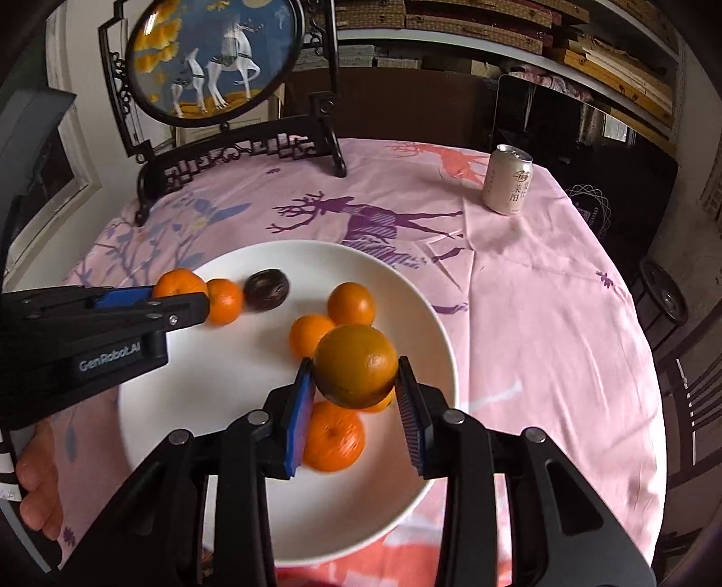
To crop this photo so the big orange at 354,359 is cut out but the drink can at 510,170 stays in, which side should be trimmed: right or left?
A) right B) left
B
In a mirrored, selfie-style preview of this shot, which way from the drink can at 510,170 is the big orange at 354,359: right or left?
A) right B) left
A
If you stood where the camera is, facing the same way, which way, left or right, would you turn your head to look straight at the white plate at 219,374?
A) right B) left
B
